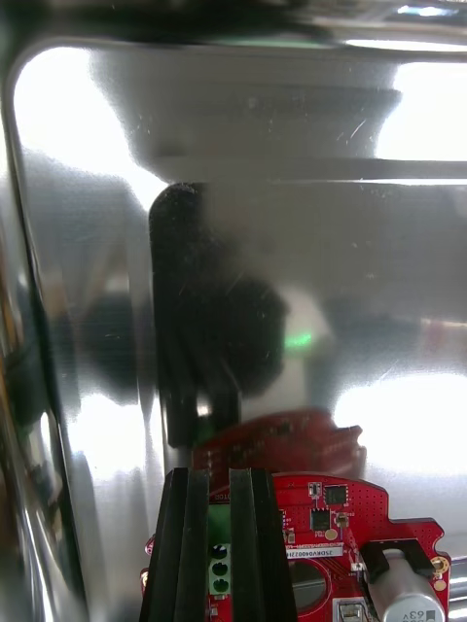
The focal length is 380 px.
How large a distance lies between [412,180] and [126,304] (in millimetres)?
82

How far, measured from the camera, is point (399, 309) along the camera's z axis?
0.11 m

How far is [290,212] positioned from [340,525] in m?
0.10

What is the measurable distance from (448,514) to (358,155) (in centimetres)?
13.6

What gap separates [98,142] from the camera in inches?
3.43

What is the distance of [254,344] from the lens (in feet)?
0.36

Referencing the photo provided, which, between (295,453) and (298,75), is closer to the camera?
(298,75)

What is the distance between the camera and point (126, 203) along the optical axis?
0.302 ft

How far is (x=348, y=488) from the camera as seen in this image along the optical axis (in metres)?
0.12

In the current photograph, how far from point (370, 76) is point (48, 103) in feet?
0.25

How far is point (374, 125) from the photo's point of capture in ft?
0.31

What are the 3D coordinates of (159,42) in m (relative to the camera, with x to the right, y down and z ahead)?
(-0.014, -0.057, 0.083)

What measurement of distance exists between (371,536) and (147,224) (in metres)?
0.12

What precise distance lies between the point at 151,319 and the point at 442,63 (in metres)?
0.10

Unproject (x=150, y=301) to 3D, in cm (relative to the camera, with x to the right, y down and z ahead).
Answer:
(-1.9, 0.0, 10.1)

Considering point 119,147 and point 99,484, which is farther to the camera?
point 99,484

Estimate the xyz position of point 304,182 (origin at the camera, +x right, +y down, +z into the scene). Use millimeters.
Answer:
(20, -30, 96)

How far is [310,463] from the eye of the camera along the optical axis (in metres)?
0.12

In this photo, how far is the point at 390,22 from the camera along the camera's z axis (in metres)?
0.09

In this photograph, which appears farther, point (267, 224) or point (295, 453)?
point (295, 453)

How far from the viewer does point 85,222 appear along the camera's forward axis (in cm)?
9.2
